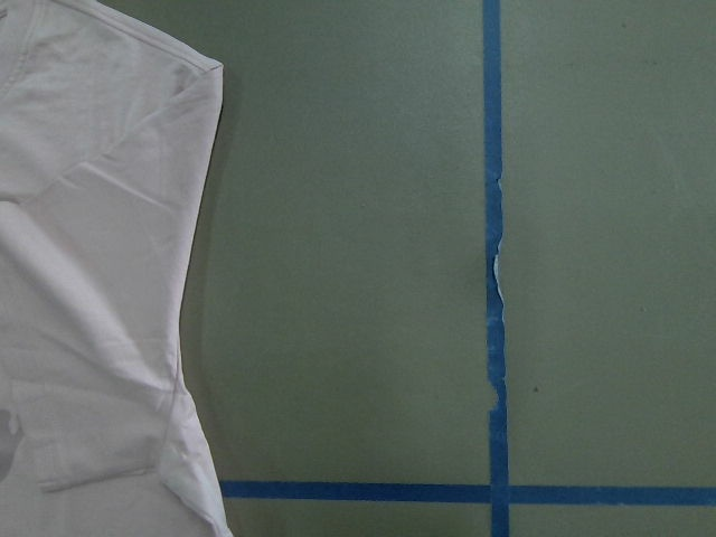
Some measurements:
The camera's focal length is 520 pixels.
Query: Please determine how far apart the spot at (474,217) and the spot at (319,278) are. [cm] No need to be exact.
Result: 10cm
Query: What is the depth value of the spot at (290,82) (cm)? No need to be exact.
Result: 32cm
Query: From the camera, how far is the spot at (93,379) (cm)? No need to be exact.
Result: 30cm
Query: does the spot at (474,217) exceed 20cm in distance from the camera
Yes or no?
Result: yes
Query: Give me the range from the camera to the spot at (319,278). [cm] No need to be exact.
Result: 30cm
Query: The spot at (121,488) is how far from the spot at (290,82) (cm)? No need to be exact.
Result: 26cm
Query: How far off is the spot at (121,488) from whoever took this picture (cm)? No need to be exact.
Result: 30cm
